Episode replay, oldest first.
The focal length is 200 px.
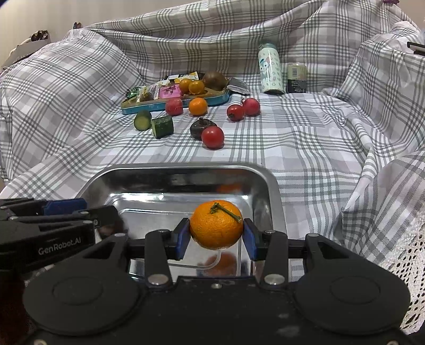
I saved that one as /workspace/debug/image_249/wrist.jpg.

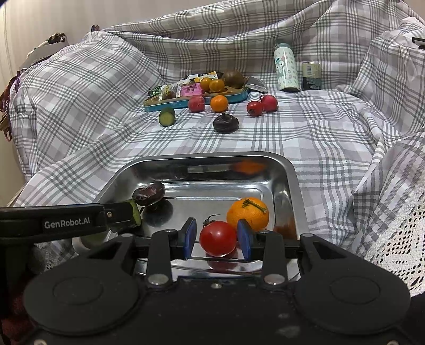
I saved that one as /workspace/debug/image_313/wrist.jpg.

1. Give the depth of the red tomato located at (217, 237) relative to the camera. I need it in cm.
approximately 16.4 centimetres
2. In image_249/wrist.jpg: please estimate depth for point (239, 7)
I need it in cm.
approximately 43.3 centimetres
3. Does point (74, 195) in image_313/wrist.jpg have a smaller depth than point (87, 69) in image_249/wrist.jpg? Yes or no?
yes
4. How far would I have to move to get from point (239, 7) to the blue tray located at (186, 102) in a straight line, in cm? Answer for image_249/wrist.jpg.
approximately 35.3 centimetres
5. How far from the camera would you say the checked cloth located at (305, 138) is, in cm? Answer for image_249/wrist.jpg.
approximately 30.1 centimetres
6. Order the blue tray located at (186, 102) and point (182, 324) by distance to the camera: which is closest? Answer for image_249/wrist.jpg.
point (182, 324)
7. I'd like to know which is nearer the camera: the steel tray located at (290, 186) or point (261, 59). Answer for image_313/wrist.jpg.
the steel tray located at (290, 186)
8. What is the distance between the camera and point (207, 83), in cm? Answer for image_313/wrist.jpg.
approximately 47.6 centimetres
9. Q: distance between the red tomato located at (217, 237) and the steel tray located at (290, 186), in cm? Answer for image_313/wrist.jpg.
approximately 9.9 centimetres
